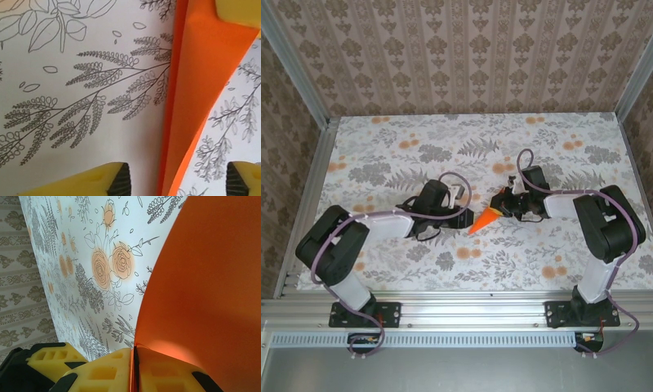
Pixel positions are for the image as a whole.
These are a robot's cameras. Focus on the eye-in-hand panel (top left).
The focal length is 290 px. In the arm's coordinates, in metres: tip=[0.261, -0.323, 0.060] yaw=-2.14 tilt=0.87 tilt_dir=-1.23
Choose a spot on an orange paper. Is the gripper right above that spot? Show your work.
Orange paper: at (196, 69)
Going straight down, the gripper lands at: (121, 161)
Gap right in the picture ~ 0.026 m
Gap up in the picture ~ 0.041 m
Picture right, in the arm's axes = (cos(yaw), sin(yaw)) = (cos(-2.14), sin(-2.14)) = (-0.539, -0.842)
Picture up, in the arm's axes = (-sin(yaw), cos(yaw)) = (0.842, -0.539)
Move = gap right * picture right + gap up * picture up = 0.026 * (-0.539, -0.842) + 0.041 * (0.842, -0.539) = (0.021, -0.044) m
Goal = tip + move = (0.261, -0.323) + (0.021, -0.044) = (0.282, -0.367) m
Distance to move = sqrt(0.021**2 + (-0.044)**2) = 0.049 m
Lined up (within 0.02 m)? 0.049 >= 0.02, so no
